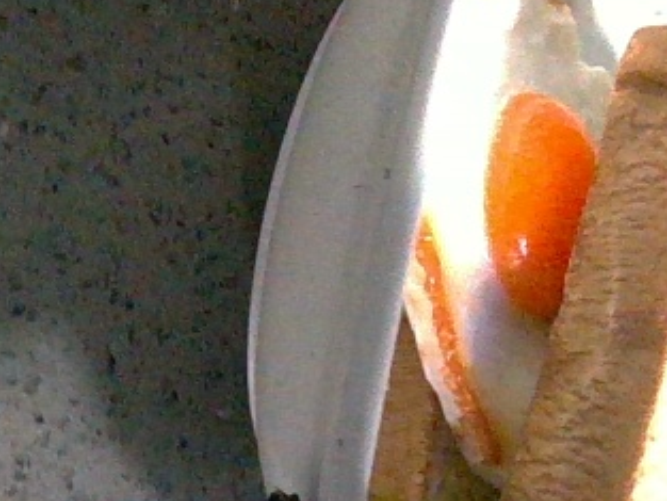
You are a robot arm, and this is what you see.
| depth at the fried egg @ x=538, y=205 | 146 millimetres |
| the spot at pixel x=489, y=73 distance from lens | 150 millimetres |
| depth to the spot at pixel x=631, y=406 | 126 millimetres |
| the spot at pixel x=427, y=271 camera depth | 135 millimetres |
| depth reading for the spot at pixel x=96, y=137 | 123 millimetres |
